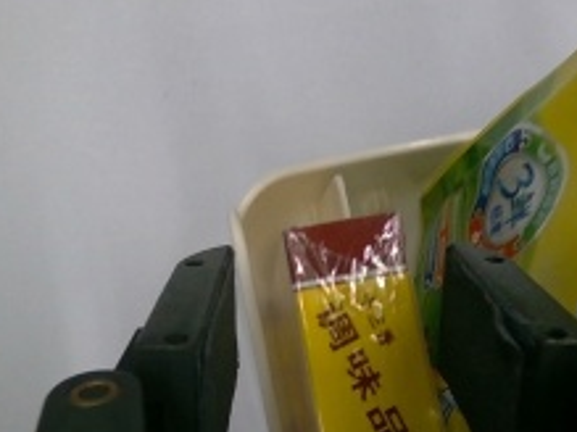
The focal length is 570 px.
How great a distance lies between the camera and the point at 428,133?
0.257 meters

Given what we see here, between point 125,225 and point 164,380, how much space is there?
16.9 cm

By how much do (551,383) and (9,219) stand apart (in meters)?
0.214

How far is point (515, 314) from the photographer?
75 mm

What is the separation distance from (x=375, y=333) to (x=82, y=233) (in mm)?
159

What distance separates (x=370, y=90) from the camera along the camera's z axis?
0.259 meters

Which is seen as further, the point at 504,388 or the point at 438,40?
the point at 438,40

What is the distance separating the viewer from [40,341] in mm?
217

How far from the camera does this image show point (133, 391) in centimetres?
6.6

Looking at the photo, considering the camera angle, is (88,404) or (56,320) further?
(56,320)

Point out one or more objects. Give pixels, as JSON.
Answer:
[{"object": "bin wall", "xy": [262, 317]}]

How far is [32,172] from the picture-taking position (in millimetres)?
233

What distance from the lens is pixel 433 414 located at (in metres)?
0.096

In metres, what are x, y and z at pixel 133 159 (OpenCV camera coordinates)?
(-0.064, -0.023, 0.239)

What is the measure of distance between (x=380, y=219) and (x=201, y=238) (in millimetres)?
134

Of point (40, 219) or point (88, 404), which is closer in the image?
point (88, 404)

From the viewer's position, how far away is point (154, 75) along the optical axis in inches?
9.79

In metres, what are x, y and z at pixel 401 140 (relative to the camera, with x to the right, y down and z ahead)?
(0.050, -0.033, 0.254)
